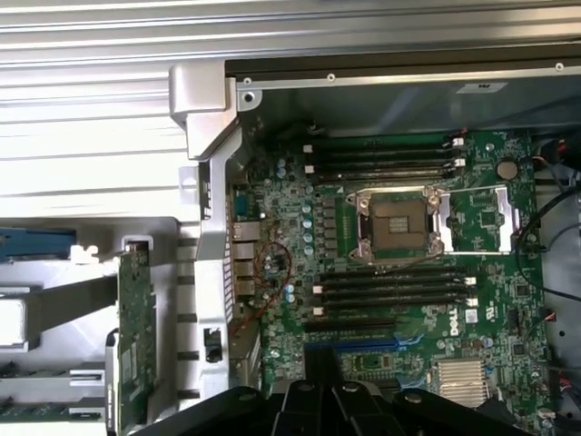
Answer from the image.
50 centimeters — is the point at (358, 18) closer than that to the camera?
Yes.

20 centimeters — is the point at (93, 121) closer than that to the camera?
No.

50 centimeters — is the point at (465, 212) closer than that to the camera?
Yes.

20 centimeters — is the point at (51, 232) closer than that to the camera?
No.

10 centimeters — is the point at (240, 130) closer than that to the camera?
No.

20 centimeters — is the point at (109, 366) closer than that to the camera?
No.

